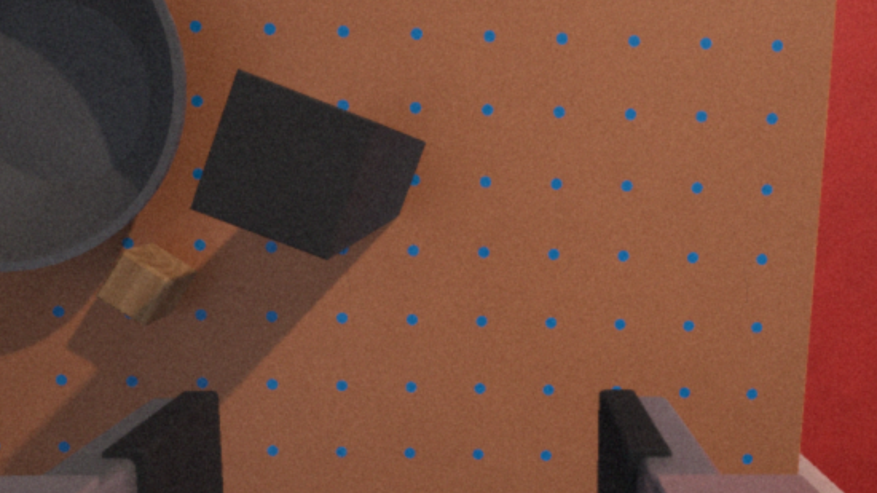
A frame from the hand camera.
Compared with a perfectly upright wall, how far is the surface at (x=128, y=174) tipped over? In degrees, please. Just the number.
49
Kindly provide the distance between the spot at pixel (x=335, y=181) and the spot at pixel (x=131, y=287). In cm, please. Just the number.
17.4
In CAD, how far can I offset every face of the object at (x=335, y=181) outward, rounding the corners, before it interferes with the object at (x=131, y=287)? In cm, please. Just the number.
7.8
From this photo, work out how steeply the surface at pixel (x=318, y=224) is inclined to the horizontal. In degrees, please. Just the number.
0
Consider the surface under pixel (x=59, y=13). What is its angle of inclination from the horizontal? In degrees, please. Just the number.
0
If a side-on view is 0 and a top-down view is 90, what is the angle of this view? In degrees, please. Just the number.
81
